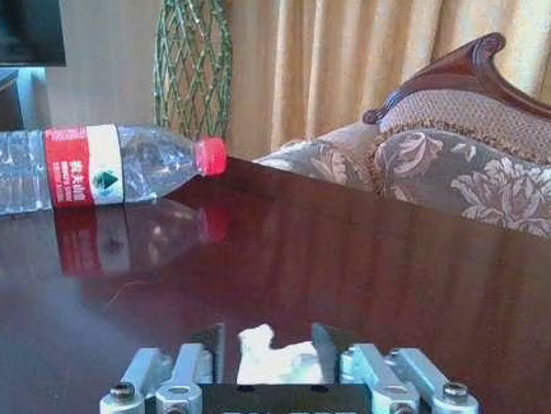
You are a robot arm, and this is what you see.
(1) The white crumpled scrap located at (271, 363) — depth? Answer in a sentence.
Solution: I'd say 23 cm.
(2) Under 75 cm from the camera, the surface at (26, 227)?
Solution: yes
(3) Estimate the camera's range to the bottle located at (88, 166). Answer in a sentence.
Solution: It's about 38 cm away.
